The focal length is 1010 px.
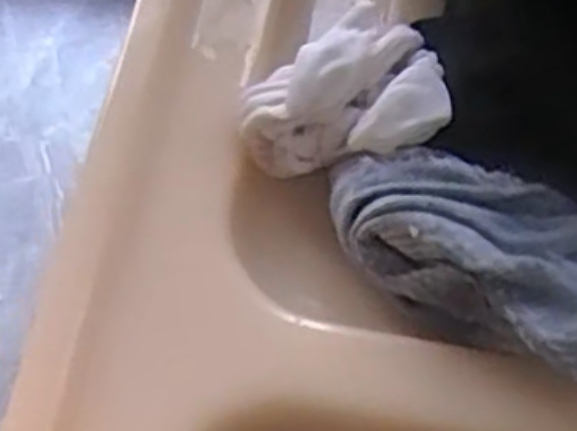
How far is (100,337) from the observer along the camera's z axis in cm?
35.6

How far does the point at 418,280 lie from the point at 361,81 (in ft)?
0.238

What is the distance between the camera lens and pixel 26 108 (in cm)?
145.9

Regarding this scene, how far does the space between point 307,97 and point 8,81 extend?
1202 millimetres

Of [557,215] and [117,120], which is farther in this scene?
[117,120]

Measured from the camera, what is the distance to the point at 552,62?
0.348 m

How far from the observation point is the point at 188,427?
1.102ft

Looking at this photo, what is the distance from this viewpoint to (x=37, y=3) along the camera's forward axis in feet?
5.103

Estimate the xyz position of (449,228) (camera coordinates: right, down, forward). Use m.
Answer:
(0.052, 0.004, 0.326)

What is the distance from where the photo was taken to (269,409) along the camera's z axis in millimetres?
329

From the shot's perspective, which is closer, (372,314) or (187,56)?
(372,314)

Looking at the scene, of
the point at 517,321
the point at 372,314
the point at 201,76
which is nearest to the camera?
the point at 517,321

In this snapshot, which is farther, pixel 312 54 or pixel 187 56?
pixel 187 56

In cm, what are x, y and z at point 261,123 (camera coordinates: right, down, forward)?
(-1.0, -3.3, 36.0)

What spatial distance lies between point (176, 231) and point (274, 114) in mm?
57

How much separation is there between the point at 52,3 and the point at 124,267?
4.204 ft

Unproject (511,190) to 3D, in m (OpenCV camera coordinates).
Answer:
(0.074, -0.008, 0.337)

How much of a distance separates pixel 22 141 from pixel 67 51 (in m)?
0.171

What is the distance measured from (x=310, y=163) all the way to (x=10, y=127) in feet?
3.783

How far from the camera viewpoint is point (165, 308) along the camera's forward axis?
1.179 feet

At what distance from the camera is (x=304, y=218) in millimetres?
364

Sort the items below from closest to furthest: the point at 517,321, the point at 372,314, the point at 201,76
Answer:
the point at 517,321 → the point at 372,314 → the point at 201,76

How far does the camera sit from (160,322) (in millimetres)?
357
